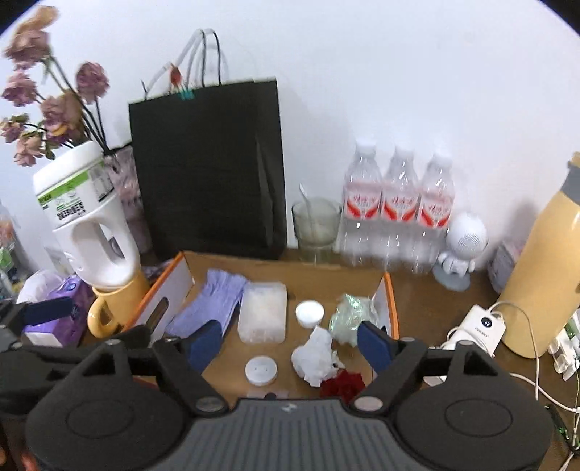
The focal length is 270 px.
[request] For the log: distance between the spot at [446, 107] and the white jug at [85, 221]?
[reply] Approximately 55.8 cm.
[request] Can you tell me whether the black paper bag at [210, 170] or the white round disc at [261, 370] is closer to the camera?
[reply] I'd say the white round disc.
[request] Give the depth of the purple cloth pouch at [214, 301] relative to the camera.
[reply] The camera is 40.2 cm from the purple cloth pouch at [214, 301].
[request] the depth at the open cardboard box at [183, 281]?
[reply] Looks like 42.7 cm.
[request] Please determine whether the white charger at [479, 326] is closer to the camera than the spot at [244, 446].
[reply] no
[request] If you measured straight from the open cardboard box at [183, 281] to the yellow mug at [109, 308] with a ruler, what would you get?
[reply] Just about 13.7 cm.
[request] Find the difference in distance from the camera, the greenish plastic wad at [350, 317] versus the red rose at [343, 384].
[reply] 5.6 cm behind.
